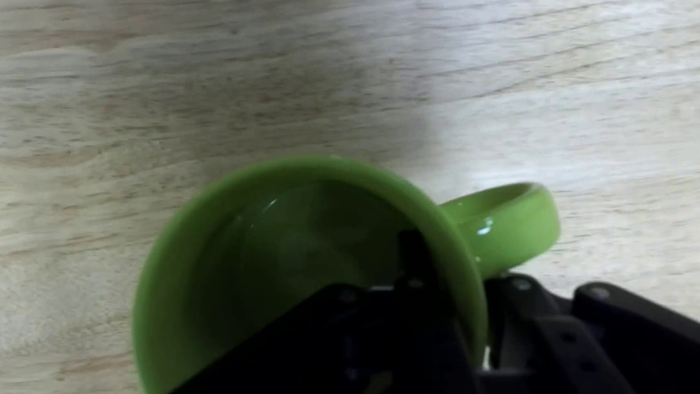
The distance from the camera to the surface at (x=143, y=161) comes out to 10 inches.
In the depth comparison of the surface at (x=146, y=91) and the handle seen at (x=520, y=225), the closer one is the handle seen at (x=520, y=225).
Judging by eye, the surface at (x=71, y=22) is 9 inches from the camera.
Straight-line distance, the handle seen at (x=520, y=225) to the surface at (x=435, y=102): 4 inches.
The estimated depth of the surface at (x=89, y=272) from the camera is 10 inches.
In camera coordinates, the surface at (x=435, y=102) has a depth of 10 inches.
